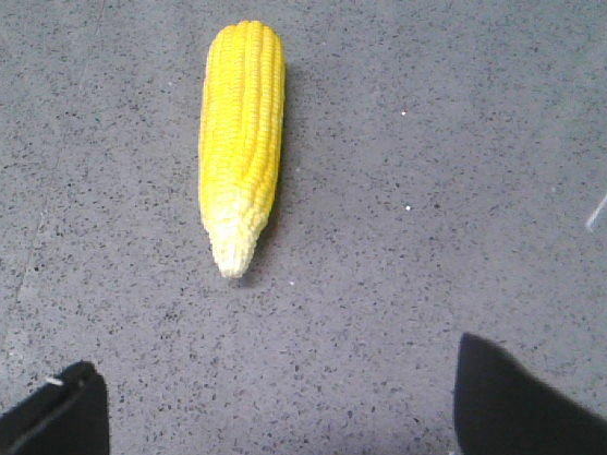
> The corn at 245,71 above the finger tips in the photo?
Yep
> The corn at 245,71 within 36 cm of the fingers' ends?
Yep
